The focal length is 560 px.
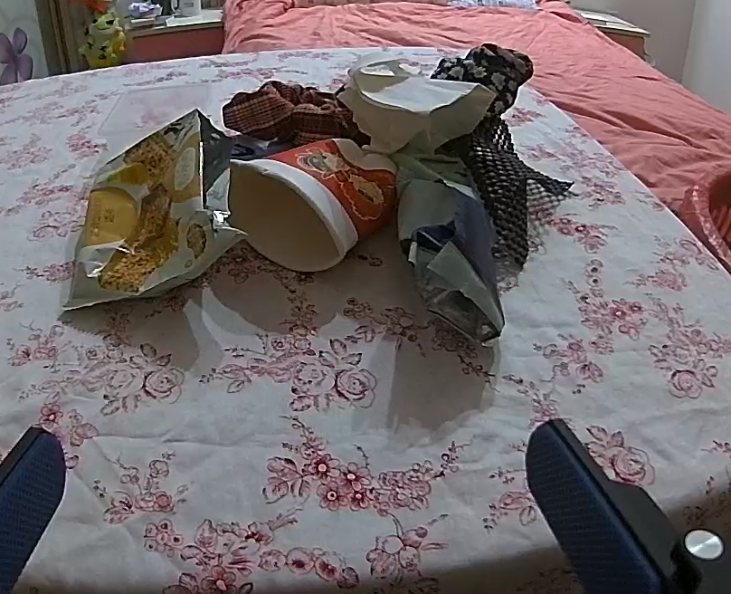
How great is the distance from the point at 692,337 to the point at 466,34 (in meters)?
1.77

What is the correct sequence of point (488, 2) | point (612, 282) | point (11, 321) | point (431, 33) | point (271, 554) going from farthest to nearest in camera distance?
point (488, 2)
point (431, 33)
point (612, 282)
point (11, 321)
point (271, 554)

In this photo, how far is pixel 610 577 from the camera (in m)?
0.08

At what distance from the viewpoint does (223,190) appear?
257mm

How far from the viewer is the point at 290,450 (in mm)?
186

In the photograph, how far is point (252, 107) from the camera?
0.32 metres

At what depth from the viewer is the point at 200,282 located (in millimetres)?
253

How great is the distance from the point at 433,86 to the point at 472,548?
221mm

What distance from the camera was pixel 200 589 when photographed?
0.474ft

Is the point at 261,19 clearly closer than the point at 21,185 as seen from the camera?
No

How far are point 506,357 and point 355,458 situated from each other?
78 mm

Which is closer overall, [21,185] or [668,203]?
[21,185]

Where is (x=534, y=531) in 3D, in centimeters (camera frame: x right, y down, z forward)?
(5.6, 7.5, 16.3)

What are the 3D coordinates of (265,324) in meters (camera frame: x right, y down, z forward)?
(-0.042, 0.012, 0.234)

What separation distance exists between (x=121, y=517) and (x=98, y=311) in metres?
0.11

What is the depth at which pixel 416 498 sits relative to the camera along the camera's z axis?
174 mm

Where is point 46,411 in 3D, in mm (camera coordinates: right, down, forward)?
(-122, 46, 188)

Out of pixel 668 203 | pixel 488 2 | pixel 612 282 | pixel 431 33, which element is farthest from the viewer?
pixel 488 2

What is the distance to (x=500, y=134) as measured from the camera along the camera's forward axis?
0.965 feet

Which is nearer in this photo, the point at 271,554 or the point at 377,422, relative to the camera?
the point at 271,554

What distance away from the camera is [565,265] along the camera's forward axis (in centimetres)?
27.7

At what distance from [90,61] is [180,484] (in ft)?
8.34

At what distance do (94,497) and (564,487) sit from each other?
146mm
